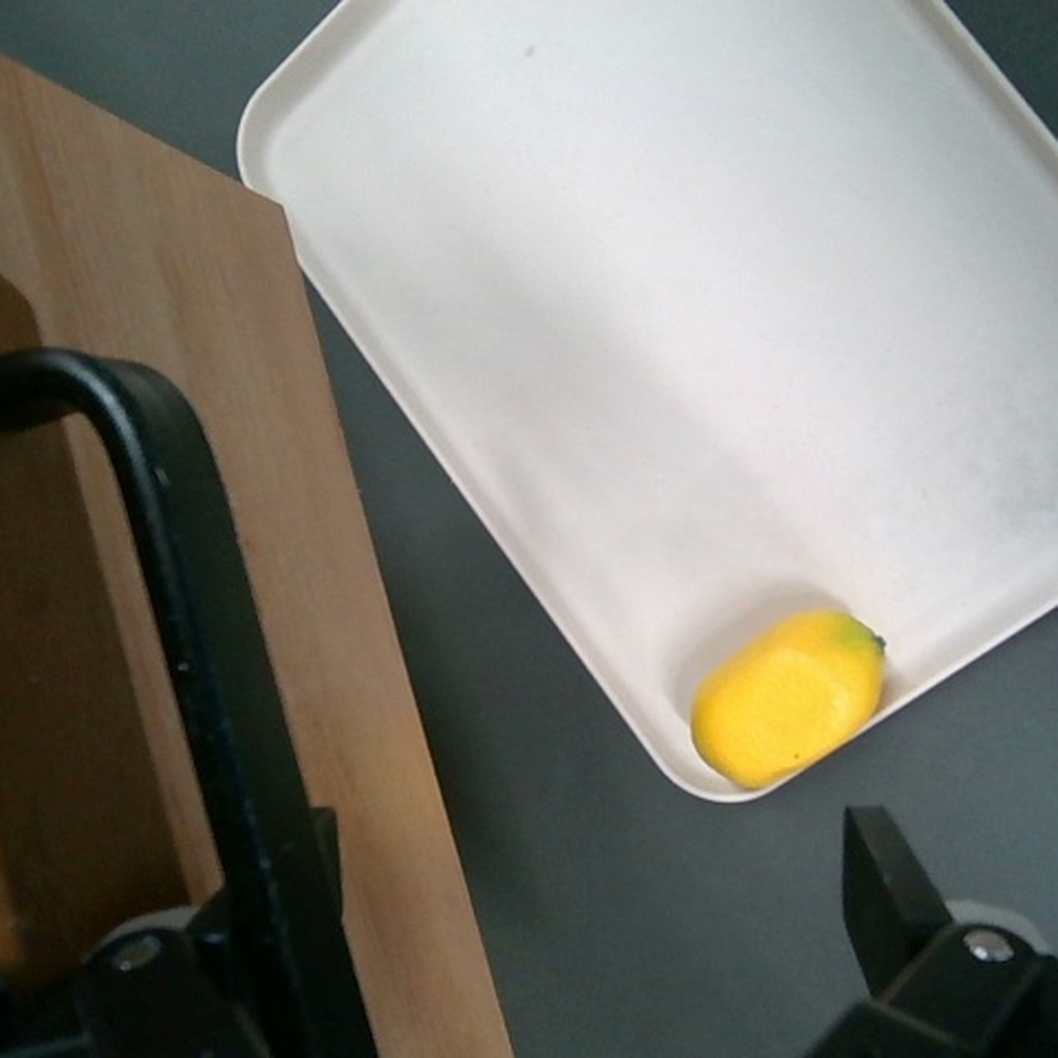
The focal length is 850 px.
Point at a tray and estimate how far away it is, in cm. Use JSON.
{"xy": [757, 318], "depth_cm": 34.5}
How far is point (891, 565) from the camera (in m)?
0.340
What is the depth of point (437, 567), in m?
0.390
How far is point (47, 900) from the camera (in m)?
0.114
